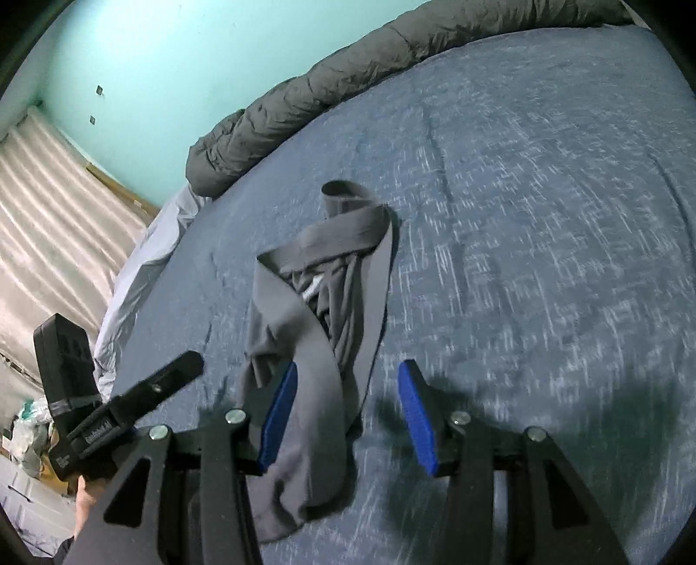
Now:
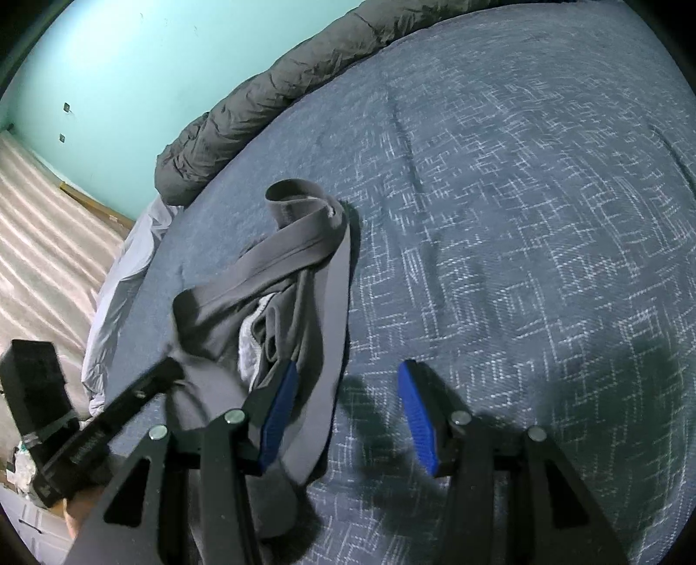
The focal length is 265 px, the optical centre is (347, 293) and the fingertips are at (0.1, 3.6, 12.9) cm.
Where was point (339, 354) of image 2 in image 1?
[378, 327]
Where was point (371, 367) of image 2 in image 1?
[404, 338]
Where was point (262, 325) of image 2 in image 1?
[314, 300]
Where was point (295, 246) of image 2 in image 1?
[349, 231]
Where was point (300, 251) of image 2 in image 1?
[353, 237]
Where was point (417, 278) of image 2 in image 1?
[447, 268]
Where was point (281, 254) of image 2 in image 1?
[336, 237]
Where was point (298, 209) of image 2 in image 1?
[352, 205]
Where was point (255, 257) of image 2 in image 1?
[313, 236]
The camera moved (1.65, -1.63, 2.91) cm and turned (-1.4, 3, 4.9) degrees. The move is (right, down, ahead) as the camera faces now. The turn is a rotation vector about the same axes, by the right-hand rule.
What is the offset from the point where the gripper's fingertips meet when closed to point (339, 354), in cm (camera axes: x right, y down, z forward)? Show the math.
Same point in image 1: (378, 327)
Lens distortion: small
With the camera's turn undone = (378, 327) rotated by (1.4, -3, -4.9) degrees = (366, 318)
Disparity in y = 318 - 354 = -36 px
Pixels from centre = 318 - 293 = 25 px
Depth = (focal length · move down - pixels from centre · move ahead) / disparity = (265 · (-1.63) - 25 · 2.91) / (-36) = (-431.95 - 72.75) / (-36) = -504.7 / (-36) = 14.0 cm
Right of the camera = (x - centre x) · depth / focal length = (339 - 347) · 14.0 / 265 = -0.4 cm
Down from the camera = (y - centre y) · depth / focal length = (354 - 293) · 14.0 / 265 = 3.2 cm
Offset = (right, down, depth) - fingertips = (-0.4, 3.2, 14.0) - (0.1, 3.6, 12.9) = (-0.5, -0.4, 1.1) cm
Would closing now pinch that exact spot? maybe
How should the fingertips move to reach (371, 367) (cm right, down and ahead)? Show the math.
Same point in image 1: (404, 338)
Lens distortion: small
With the camera's turn undone = (404, 338) rotated by (1.4, -3, -4.9) degrees = (393, 327)
Disparity in y = 327 - 367 = -40 px
Pixels from centre = 327 - 293 = 34 px
Depth = (focal length · move down - pixels from centre · move ahead) / disparity = (265 · (-1.63) - 34 · 2.91) / (-40) = (-431.95 - 98.94) / (-40) = -530.89 / (-40) = 13.3 cm
Right of the camera = (x - centre x) · depth / focal length = (371 - 347) · 13.3 / 265 = 1.2 cm
Down from the camera = (y - centre y) · depth / focal length = (367 - 293) · 13.3 / 265 = 3.7 cm
Offset = (right, down, depth) - fingertips = (1.2, 3.7, 13.3) - (0.1, 3.6, 12.9) = (1.1, 0.1, 0.4) cm
Would closing now pinch that exact spot? yes
